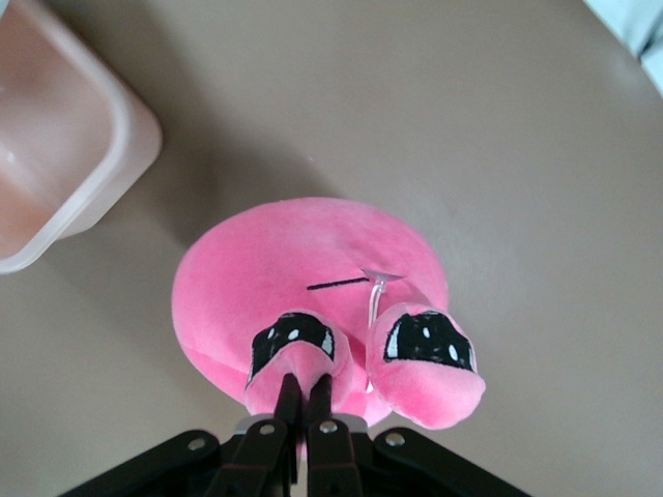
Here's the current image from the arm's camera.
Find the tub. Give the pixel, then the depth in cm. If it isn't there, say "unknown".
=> x=62, y=155, 50.0 cm
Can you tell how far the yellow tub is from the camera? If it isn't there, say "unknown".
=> unknown
